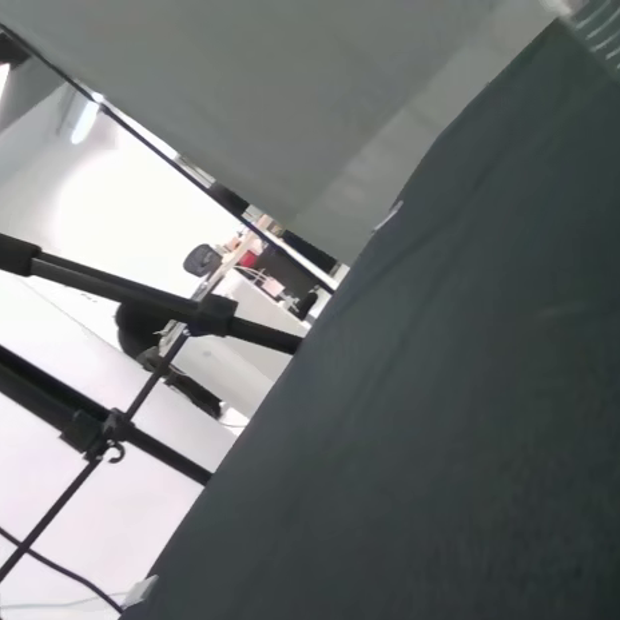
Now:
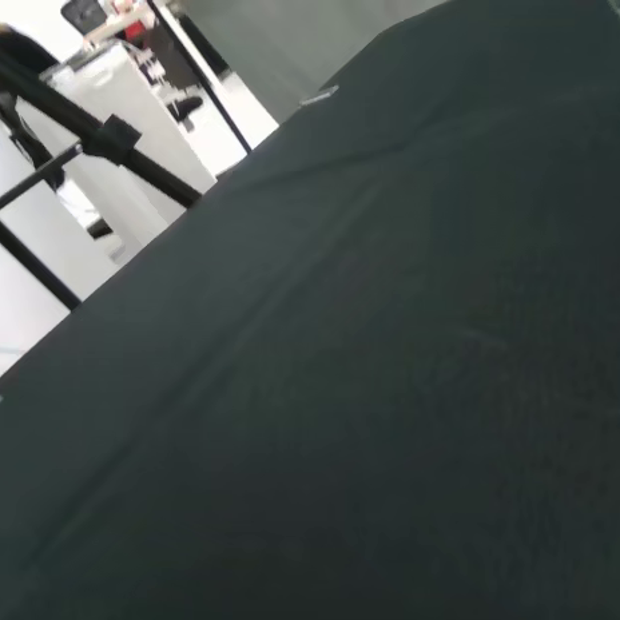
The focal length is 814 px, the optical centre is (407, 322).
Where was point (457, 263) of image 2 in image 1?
[530, 267]
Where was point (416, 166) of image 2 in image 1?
[477, 216]
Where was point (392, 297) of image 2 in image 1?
[475, 325]
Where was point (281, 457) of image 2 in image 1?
[397, 510]
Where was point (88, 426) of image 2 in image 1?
[228, 566]
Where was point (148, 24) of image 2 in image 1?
[257, 250]
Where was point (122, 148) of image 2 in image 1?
[222, 319]
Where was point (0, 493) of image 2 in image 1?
out of view
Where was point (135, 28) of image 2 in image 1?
[248, 259]
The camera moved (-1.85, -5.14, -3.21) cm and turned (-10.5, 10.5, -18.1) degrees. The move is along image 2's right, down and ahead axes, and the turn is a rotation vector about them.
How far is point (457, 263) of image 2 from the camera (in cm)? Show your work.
In image 1: (530, 267)
Lens distortion: small
With the camera's turn undone = (530, 267) rotated by (10.5, -10.5, 18.1) degrees = (418, 136)
Parallax in y = 136 - 263 = -127 px
Pixels from centre = 136 - 322 = -186 px
Depth = (focal length * move down - pixels from centre * move ahead) / parallax = (814 * (-5.14) - (-186) * (-3.21)) / (-127) = (-4183.96 - 597.06) / (-127) = -4781.02 / (-127) = 37.6 cm
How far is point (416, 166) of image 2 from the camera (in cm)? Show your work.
In image 1: (477, 216)
Lens distortion: small
With the camera's turn undone = (477, 216) rotated by (10.5, -10.5, 18.1) degrees = (384, 66)
Parallax in y = 66 - 166 = -100 px
Pixels from centre = 66 - 322 = -256 px
Depth = (focal length * move down - pixels from centre * move ahead) / parallax = (814 * (-5.14) - (-256) * (-3.21)) / (-100) = (-4183.96 - 821.76) / (-100) = -5005.72 / (-100) = 50.1 cm
